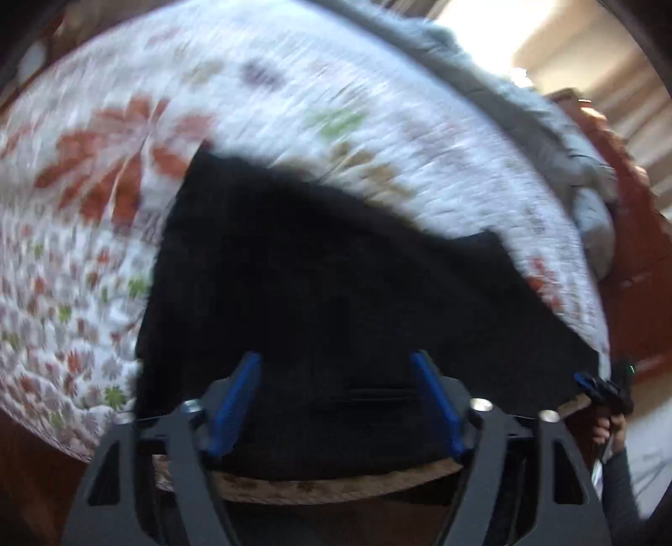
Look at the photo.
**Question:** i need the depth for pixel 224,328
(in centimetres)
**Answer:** That's 11.1 centimetres.

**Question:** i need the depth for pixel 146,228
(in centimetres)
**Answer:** That's 12.7 centimetres.

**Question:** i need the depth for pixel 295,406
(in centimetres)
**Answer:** That's 11.7 centimetres.

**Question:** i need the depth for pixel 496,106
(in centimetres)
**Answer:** That's 62.4 centimetres.

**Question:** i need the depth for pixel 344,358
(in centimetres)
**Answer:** That's 13.5 centimetres.

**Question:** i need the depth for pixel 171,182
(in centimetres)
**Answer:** That's 14.3 centimetres.

